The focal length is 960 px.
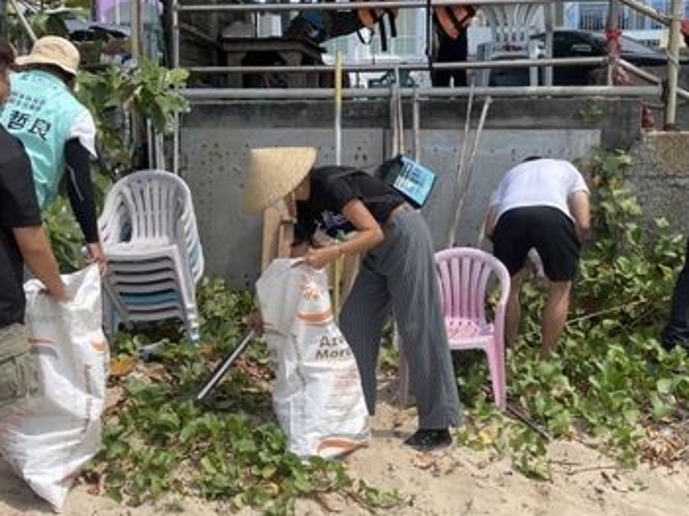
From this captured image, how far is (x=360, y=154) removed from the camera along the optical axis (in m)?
5.83

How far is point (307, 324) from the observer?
393 cm

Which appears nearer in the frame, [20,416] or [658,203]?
[20,416]

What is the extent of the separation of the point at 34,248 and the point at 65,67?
1.52 m

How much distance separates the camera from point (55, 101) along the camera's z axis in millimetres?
4203

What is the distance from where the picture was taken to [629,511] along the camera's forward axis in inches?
149

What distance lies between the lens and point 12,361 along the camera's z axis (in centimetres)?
328

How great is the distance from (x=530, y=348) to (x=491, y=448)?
3.57 feet

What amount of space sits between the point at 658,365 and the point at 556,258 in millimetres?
811

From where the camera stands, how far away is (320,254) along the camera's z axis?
12.5 feet

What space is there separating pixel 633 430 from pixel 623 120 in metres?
2.12

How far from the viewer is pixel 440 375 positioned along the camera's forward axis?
4.16 m

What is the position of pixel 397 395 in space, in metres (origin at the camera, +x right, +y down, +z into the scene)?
(0.27, 0.69, 4.80)

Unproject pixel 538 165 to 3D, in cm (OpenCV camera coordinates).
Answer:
(101, -48, 494)

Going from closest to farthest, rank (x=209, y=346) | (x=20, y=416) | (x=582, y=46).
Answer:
(x=20, y=416) < (x=209, y=346) < (x=582, y=46)

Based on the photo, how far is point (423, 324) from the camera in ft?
13.6

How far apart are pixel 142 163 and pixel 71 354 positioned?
249 cm

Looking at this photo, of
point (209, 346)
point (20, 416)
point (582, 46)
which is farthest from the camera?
point (582, 46)

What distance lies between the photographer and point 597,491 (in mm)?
3921

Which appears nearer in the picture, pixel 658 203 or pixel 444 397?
pixel 444 397

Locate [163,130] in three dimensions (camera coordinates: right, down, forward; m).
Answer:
(-1.05, -0.74, 5.57)

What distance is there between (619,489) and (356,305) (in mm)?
1380

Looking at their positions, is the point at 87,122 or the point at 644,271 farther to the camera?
the point at 644,271
